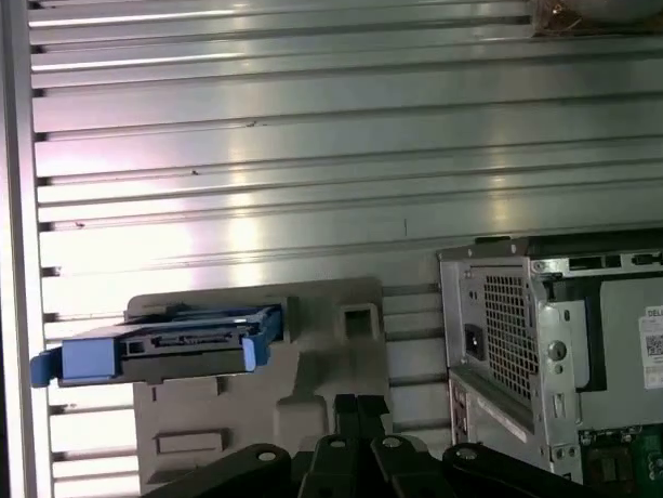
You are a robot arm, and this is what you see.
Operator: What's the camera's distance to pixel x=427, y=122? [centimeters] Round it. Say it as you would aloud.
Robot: thirty-nine centimetres
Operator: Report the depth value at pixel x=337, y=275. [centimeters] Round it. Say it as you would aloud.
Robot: thirty-eight centimetres
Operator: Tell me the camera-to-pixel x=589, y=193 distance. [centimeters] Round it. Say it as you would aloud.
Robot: thirty-nine centimetres
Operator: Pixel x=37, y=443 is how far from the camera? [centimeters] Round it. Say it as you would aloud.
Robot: thirty-six centimetres
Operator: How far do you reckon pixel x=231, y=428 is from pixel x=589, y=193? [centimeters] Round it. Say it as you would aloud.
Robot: thirty-eight centimetres
